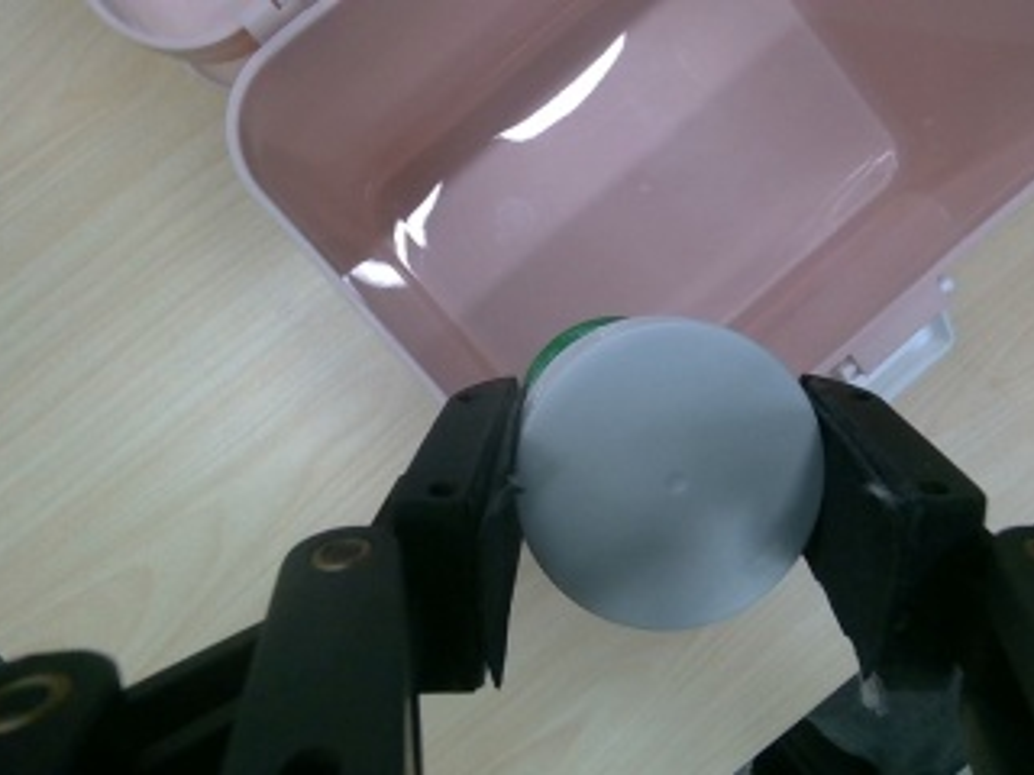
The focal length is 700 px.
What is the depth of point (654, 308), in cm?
31.3
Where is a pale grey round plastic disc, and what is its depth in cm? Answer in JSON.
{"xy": [670, 466], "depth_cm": 9.0}
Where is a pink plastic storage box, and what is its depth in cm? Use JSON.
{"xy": [541, 166], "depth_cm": 30.2}
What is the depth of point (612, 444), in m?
0.09
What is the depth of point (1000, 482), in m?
0.34
